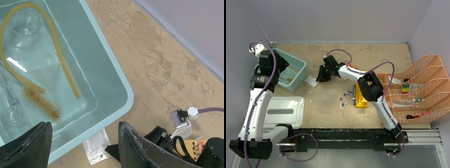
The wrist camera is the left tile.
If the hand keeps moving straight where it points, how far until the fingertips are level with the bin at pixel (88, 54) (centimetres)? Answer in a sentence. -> The along-axis distance from the fingertips to the bin at pixel (88, 54) works out to 22.8 centimetres.
